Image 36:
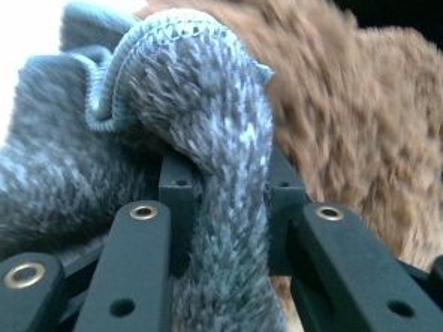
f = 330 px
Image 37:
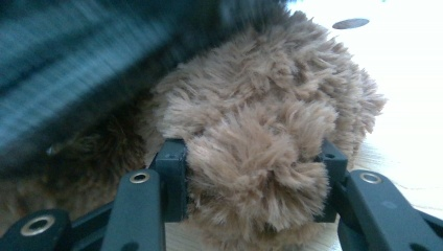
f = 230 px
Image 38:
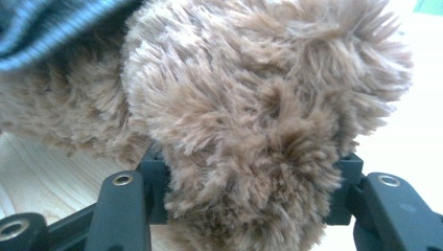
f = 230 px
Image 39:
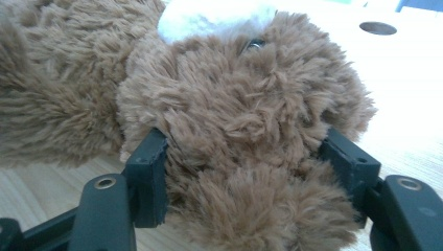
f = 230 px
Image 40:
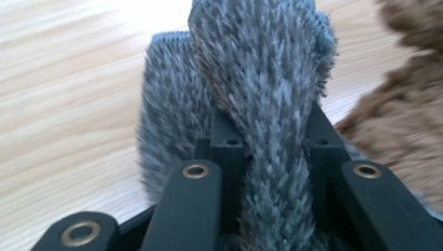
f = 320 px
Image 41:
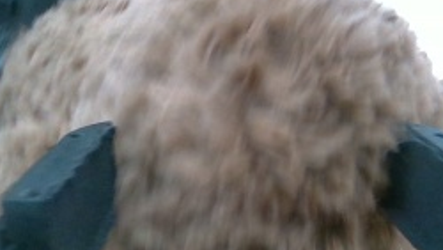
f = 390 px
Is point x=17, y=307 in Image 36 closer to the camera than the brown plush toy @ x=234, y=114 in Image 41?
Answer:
yes
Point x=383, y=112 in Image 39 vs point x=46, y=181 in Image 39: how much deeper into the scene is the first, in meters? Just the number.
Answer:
0.043
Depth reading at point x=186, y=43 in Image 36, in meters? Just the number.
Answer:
0.083
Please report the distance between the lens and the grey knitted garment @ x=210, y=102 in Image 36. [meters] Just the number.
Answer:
0.084
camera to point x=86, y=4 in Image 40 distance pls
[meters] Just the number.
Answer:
0.272
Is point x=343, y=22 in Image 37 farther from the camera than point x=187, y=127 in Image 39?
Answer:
yes
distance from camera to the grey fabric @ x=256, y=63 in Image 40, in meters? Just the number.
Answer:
0.092
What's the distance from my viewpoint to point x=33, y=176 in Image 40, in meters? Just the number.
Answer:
0.198
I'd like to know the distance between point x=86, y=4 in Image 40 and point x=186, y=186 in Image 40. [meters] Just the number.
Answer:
0.252
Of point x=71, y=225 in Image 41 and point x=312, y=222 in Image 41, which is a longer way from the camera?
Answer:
point x=312, y=222 in Image 41
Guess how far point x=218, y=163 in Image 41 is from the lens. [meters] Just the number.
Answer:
0.088
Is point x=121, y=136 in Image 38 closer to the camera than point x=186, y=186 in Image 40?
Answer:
no
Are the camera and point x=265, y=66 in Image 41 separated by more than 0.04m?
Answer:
yes
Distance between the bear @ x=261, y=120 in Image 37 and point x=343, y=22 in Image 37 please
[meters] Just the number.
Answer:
0.374
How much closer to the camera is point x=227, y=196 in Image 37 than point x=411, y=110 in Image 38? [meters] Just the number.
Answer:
0.120
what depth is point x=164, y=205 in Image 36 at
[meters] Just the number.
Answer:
0.074
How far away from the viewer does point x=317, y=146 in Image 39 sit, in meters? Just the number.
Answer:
0.077
